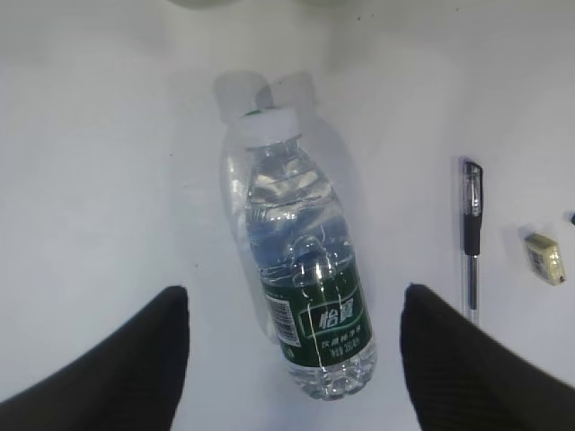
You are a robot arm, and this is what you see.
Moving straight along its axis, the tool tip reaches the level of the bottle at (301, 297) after 11.0 cm.
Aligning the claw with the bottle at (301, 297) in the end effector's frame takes 0.4 cm to the right and 6.6 cm down.
